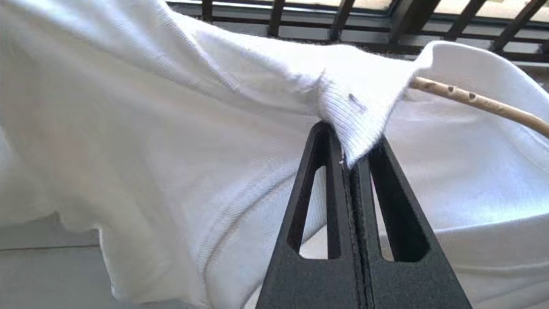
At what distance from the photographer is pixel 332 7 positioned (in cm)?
93.9

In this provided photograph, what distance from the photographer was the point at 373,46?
3.027ft

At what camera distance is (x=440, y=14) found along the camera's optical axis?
3.093 feet

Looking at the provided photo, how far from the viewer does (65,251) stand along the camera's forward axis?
1.025 m

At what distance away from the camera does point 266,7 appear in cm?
92.7

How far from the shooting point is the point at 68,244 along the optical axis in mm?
1033

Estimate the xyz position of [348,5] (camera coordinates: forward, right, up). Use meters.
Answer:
(0.865, 0.149, 0.301)

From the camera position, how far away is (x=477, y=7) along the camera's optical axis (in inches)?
33.62

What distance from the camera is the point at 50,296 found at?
978 mm

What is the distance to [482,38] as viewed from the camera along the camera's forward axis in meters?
0.964

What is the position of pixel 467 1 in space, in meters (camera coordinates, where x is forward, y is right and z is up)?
(0.899, 0.414, 0.327)
